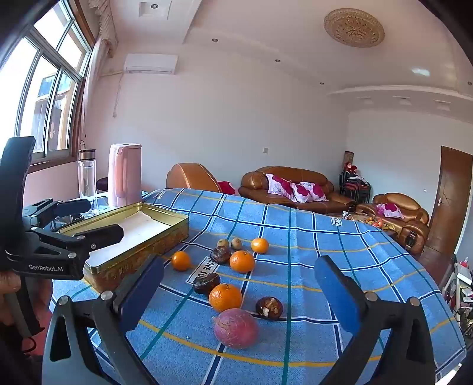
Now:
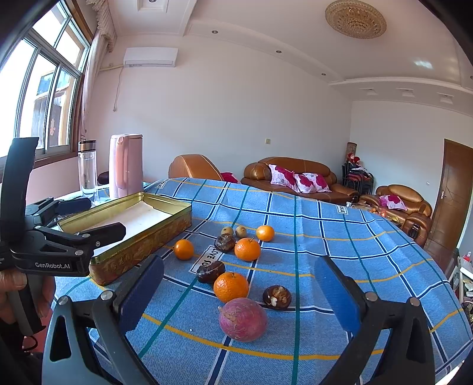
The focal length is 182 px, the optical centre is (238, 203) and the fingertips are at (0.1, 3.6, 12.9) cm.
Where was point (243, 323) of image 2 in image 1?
[236, 332]
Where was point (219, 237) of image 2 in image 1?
[215, 249]
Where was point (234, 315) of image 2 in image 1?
[228, 324]
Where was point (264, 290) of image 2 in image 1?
[257, 301]
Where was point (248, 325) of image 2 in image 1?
[241, 333]
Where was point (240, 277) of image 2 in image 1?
[234, 289]
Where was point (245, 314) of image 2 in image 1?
[238, 323]
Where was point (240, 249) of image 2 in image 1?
[235, 261]
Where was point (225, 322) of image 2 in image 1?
[219, 330]
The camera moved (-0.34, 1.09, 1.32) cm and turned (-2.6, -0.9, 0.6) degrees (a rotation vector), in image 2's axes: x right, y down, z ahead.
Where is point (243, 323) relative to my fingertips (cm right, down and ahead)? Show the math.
Match in image 1: (236, 332)
Lens distortion: too large to triangulate
Estimated depth ≈ 14.9 cm
Right of the camera ≈ 0.5 cm
Down from the camera ≈ 11.6 cm
From the fingertips = (right, down, depth) − fingertips = (0.5, 11.6, 14.9) − (0.1, 3.6, 12.9) = (0.4, 8.0, 2.0) cm
If I closed now, would that point be between the fingertips? no
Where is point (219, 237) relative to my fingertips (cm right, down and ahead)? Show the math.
Match in image 1: (215, 249)
Lens distortion: small
Without the rotation = (215, 249) rotated by (2.6, 0.9, -0.6) degrees = (219, 240)
Parallax in y = 240 − 237 = 3 px, too small to triangulate
Estimated depth ≈ 35.2 cm
Right of the camera = (x − centre x) × depth / focal length = (219 − 238) × 35.2 / 182 = -3.7 cm
Down from the camera = (y − centre y) × depth / focal length = (237 − 203) × 35.2 / 182 = 6.6 cm
From the fingertips = (right, down, depth) − fingertips = (-3.7, 6.6, 35.2) − (0.1, 3.6, 12.9) = (-3.8, 3.0, 22.3) cm
If I closed now, would that point be between the fingertips? no
